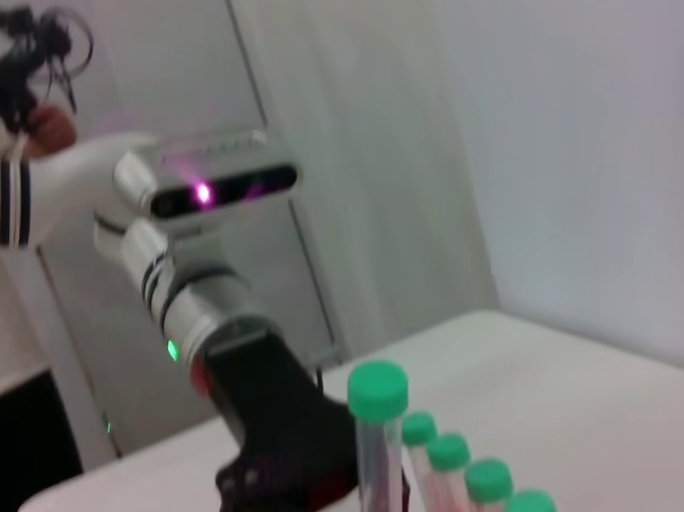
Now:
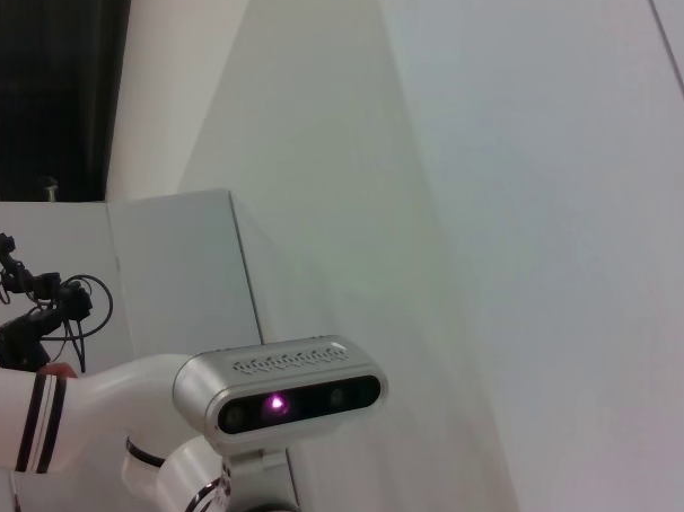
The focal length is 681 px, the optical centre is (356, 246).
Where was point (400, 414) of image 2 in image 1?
[384, 139]
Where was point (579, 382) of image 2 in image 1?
[540, 115]
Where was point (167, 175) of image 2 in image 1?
out of view
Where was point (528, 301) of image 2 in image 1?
[498, 33]
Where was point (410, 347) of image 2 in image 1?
[392, 74]
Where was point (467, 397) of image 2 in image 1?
[446, 123]
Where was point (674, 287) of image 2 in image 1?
[636, 20]
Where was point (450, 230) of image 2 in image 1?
out of view
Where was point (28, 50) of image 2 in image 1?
out of view
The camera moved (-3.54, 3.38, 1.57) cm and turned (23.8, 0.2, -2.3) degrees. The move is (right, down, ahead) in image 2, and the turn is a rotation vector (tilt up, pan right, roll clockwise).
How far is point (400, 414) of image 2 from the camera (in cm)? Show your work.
Match in image 1: (384, 139)
Lens distortion: small
Corrected for the turn = (384, 139) rotated by (-23.8, -0.2, 2.3) degrees = (381, 428)
Disparity in x = 381 − 400 = -19 px
Pixels from centre = 381 − 356 = 25 px
Depth = (focal length × move right − pixels from centre × move ahead) / disparity = (681 × (-3.54) − 25 × 1.57) / (-19) = (-2410.74 − 39.25) / (-19) = -2449.99 / (-19) = 128.9 cm
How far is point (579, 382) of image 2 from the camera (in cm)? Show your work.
Match in image 1: (540, 115)
Lens distortion: small
Corrected for the turn = (540, 115) rotated by (-23.8, -0.2, 2.3) degrees = (539, 410)
Disparity in x = 539 − 579 = -40 px
Pixels from centre = 539 − 356 = 183 px
Depth = (focal length × move right − pixels from centre × move ahead) / disparity = (681 × (-3.54) − 183 × 1.57) / (-40) = (-2410.74 − 287.31) / (-40) = -2698.05 / (-40) = 67.5 cm
